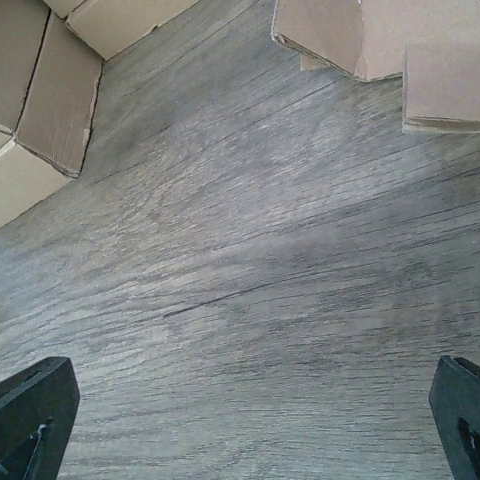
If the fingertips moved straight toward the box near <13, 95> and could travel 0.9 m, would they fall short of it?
No
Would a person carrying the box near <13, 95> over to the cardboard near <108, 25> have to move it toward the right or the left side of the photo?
Right
